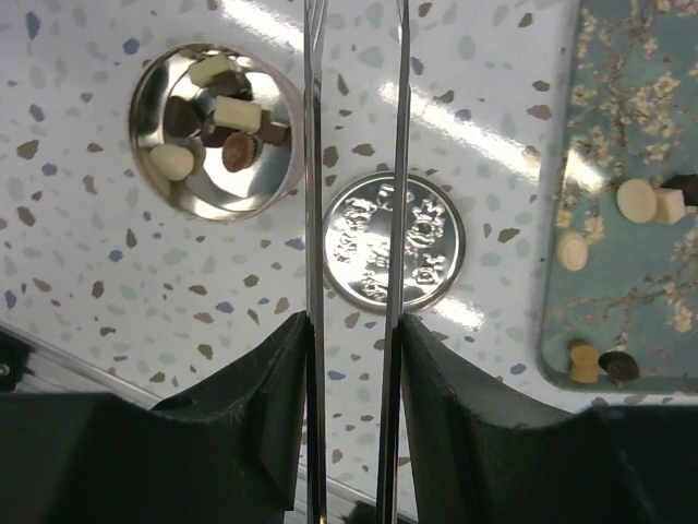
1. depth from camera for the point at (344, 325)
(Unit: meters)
Approx. 0.436 meters
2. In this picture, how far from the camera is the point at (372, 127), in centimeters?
Approx. 37.6 centimeters
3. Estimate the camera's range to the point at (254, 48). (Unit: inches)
Approx. 14.3 inches
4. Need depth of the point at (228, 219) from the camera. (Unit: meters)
Approx. 0.382 meters
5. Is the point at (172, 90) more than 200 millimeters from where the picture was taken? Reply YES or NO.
YES
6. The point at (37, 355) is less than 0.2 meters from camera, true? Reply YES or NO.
NO
